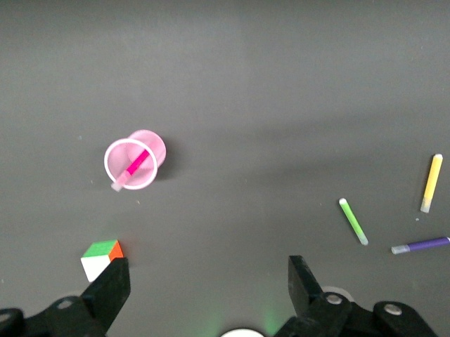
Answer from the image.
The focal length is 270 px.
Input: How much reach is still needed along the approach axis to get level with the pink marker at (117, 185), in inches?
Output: About 12in
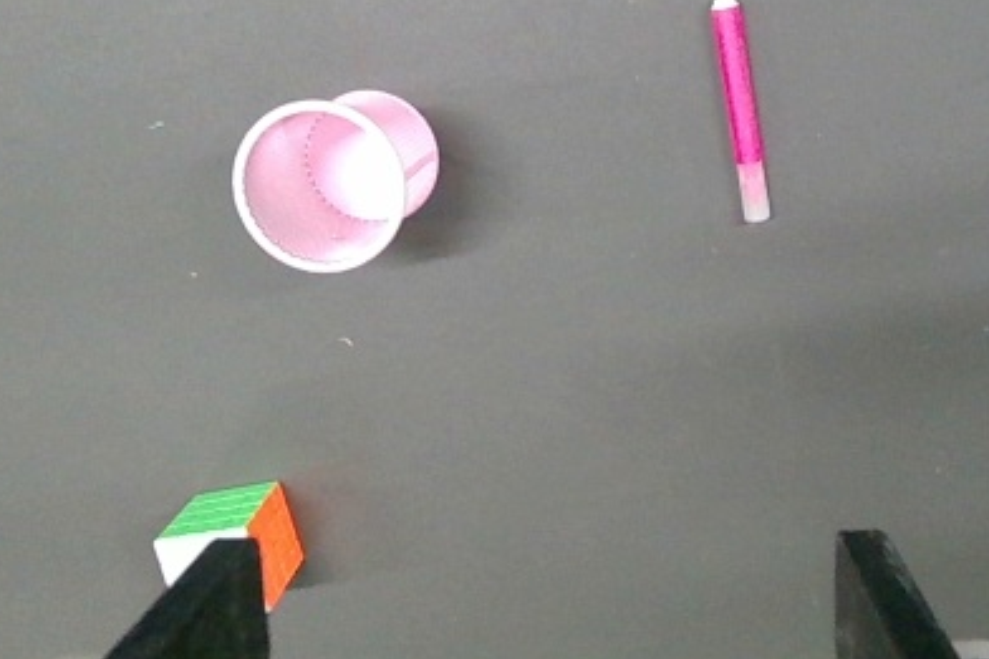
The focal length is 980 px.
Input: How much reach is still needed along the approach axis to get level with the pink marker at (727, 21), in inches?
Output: About 16in
